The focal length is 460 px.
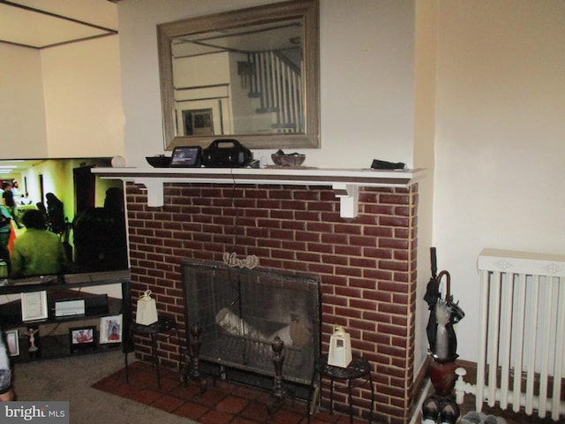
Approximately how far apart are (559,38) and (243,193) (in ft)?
5.83

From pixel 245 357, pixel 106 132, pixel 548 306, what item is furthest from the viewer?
pixel 106 132

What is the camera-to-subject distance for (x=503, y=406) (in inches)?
91.6

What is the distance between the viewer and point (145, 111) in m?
2.80

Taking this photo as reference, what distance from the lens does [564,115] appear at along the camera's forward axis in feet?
7.56

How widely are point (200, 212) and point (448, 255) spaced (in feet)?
4.81

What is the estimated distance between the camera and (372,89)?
85.0 inches

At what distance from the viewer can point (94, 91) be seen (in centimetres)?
380

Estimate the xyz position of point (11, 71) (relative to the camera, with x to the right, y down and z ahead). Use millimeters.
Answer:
(-2241, -1166, 3809)

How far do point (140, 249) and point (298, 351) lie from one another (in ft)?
4.07

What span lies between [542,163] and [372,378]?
141 cm

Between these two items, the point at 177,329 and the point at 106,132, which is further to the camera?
the point at 106,132

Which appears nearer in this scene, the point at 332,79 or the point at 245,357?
the point at 332,79

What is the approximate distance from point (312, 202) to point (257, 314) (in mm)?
731

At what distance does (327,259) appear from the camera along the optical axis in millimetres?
2359

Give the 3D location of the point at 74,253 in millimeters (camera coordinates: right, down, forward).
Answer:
(-1445, 292, 3197)

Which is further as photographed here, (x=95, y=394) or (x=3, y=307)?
(x=3, y=307)

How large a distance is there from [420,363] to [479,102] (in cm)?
149

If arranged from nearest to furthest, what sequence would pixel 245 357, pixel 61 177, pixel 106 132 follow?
pixel 245 357 < pixel 61 177 < pixel 106 132

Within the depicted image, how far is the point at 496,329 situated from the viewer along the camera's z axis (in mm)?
2309

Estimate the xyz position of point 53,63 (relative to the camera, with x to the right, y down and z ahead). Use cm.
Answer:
(-197, -128, 396)

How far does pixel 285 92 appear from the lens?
7.66 feet

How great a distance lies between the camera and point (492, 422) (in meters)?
2.19
